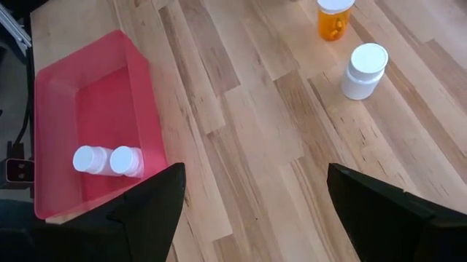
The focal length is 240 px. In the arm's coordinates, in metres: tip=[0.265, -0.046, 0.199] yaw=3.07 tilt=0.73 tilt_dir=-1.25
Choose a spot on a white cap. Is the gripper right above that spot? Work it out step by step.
White cap: pixel (370, 57)
Going straight down, the gripper lands at: (300, 193)
Gap right in the image ≈ 0.088 m
Gap up in the image ≈ 0.134 m
Image right, in the arm's axes = (cos(yaw), sin(yaw)) = (cos(3.07), sin(3.07)) = (-0.997, 0.072)
Image up, in the arm's axes = (-sin(yaw), cos(yaw)) = (-0.072, -0.997)
Move = gap right * image right + gap up * image up = 0.088 * (-0.997, 0.072) + 0.134 * (-0.072, -0.997) = (-0.097, -0.127) m
Goal = tip + move = (0.265, -0.046) + (-0.097, -0.127) = (0.168, -0.173) m
Distance to move = sqrt((-0.097)^2 + (-0.127)^2) = 0.160 m
Lined up (within 0.02 m)? 0.160 >= 0.02, so no
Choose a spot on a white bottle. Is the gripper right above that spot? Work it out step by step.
White bottle: pixel (363, 73)
Going straight down, the gripper lands at: (300, 193)
Gap right in the image ≈ 0.080 m
Gap up in the image ≈ 0.118 m
Image right, in the arm's axes = (cos(yaw), sin(yaw)) = (cos(3.07), sin(3.07)) = (-0.997, 0.072)
Image up, in the arm's axes = (-sin(yaw), cos(yaw)) = (-0.072, -0.997)
Move = gap right * image right + gap up * image up = 0.080 * (-0.997, 0.072) + 0.118 * (-0.072, -0.997) = (-0.088, -0.112) m
Goal = tip + move = (0.265, -0.046) + (-0.088, -0.112) = (0.177, -0.158) m
Distance to move = sqrt((-0.088)^2 + (-0.112)^2) = 0.142 m
Lined up (within 0.02 m)? 0.142 >= 0.02, so no
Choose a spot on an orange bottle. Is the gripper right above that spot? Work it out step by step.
Orange bottle: pixel (336, 26)
Going straight down, the gripper lands at: (300, 193)
Gap right in the image ≈ 0.066 m
Gap up in the image ≈ 0.209 m
Image right, in the arm's axes = (cos(yaw), sin(yaw)) = (cos(3.07), sin(3.07)) = (-0.997, 0.072)
Image up, in the arm's axes = (-sin(yaw), cos(yaw)) = (-0.072, -0.997)
Move = gap right * image right + gap up * image up = 0.066 * (-0.997, 0.072) + 0.209 * (-0.072, -0.997) = (-0.081, -0.204) m
Goal = tip + move = (0.265, -0.046) + (-0.081, -0.204) = (0.184, -0.250) m
Distance to move = sqrt((-0.081)^2 + (-0.204)^2) = 0.219 m
Lined up (within 0.02 m)? 0.219 >= 0.02, so no
